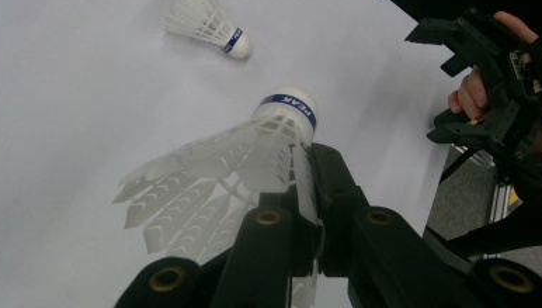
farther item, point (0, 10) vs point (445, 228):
point (445, 228)
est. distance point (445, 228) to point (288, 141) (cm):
139
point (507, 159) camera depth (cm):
24
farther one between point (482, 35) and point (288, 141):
point (482, 35)
